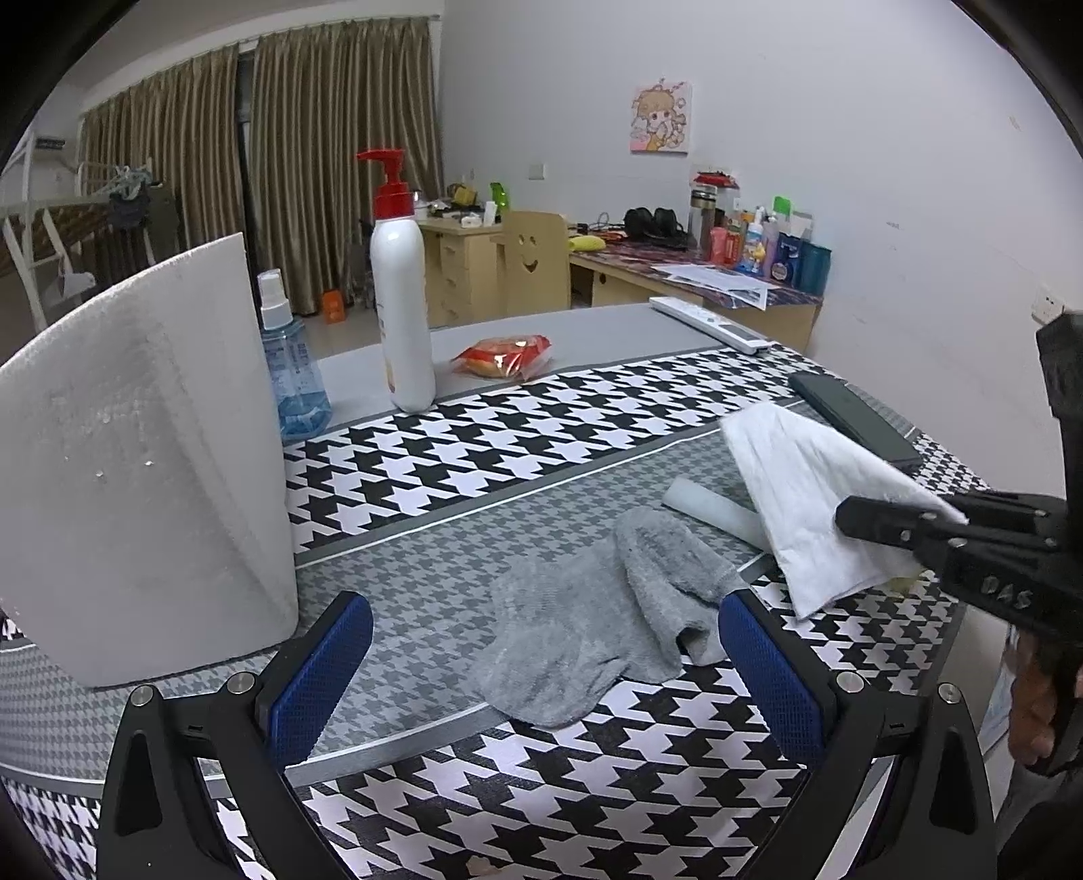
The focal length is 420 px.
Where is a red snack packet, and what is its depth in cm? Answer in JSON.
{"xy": [505, 356], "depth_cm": 34.5}
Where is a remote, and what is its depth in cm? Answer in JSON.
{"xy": [711, 325], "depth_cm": 46.1}
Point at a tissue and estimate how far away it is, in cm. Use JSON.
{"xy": [806, 488], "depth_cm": 17.1}
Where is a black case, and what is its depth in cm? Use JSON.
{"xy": [857, 417], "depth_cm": 31.5}
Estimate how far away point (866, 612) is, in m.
0.167
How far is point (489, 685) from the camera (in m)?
0.142
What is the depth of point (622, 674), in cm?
15.1
